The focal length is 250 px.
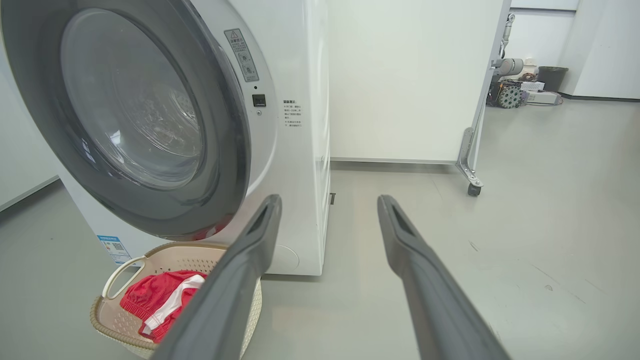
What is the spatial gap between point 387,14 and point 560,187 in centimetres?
99.5

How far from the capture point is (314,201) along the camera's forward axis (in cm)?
50.3

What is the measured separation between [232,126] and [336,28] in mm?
782

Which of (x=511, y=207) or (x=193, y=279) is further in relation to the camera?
(x=511, y=207)

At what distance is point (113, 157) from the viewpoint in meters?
0.487

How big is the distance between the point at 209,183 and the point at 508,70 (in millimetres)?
3065

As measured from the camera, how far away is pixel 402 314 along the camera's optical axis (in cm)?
56.4

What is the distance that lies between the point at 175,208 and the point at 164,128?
17.1 centimetres

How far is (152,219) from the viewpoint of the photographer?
1.552 feet

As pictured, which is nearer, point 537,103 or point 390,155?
point 390,155

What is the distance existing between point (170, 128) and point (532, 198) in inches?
48.33

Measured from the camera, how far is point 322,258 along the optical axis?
62.2 centimetres

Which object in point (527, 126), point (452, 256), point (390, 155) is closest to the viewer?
point (452, 256)

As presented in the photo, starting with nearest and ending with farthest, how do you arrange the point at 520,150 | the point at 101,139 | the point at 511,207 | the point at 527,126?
the point at 101,139
the point at 511,207
the point at 520,150
the point at 527,126

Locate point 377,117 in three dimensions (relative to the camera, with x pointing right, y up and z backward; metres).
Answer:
(0.236, 0.340, -1.015)

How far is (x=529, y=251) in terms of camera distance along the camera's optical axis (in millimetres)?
706

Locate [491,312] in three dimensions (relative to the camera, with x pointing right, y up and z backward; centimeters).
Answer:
(40.0, -26.5, -55.8)

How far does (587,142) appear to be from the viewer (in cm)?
141.8

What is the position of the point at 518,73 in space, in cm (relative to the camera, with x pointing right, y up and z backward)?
(200.7, 127.6, -239.1)

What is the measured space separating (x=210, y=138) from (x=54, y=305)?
689mm

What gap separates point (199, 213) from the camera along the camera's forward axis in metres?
0.425

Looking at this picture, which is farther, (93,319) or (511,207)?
(511,207)

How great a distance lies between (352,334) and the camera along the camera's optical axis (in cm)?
53.1
